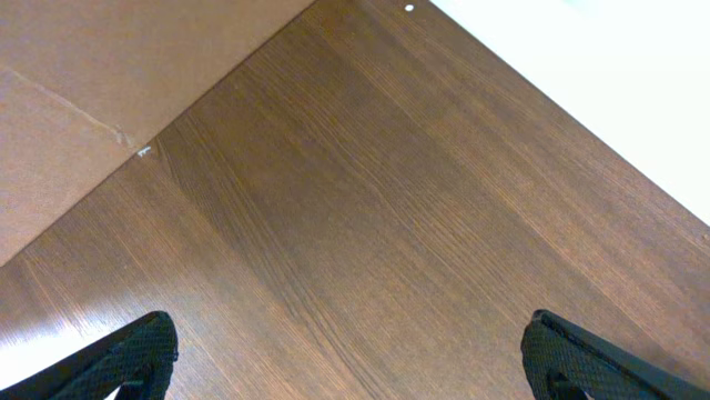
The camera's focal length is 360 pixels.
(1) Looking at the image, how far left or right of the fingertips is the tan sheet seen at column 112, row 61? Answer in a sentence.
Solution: The horizontal offset in the image from the tool tip to the tan sheet seen at column 112, row 61 is 26.6 centimetres left.
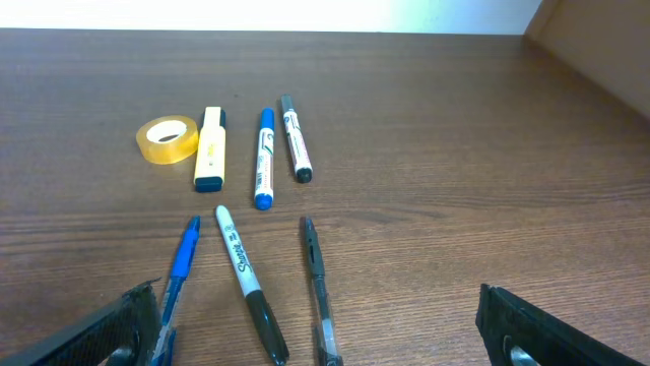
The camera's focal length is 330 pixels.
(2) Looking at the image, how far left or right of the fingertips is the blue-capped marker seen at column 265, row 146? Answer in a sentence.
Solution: The horizontal offset in the image from the tool tip to the blue-capped marker seen at column 265, row 146 is 5.7 centimetres left.
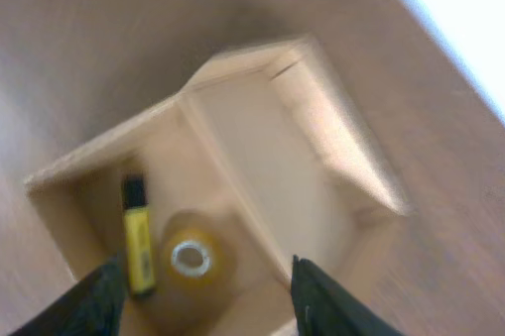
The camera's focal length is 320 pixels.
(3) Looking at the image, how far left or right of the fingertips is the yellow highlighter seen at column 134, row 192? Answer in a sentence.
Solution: The horizontal offset in the image from the tool tip to the yellow highlighter seen at column 134, row 192 is 7.3 centimetres left.
